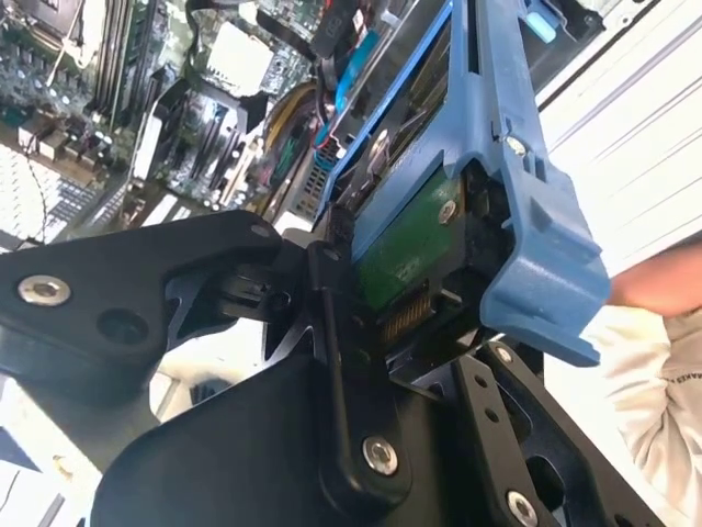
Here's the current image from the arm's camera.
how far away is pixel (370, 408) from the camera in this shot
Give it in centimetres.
About 7.0 cm

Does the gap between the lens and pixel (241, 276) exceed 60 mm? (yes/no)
Yes

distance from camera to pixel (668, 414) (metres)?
About 0.580 m

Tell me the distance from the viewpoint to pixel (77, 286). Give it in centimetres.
About 6.7 cm

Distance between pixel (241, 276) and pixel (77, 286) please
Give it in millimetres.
About 37 mm

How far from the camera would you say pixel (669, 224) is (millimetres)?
About 429 mm

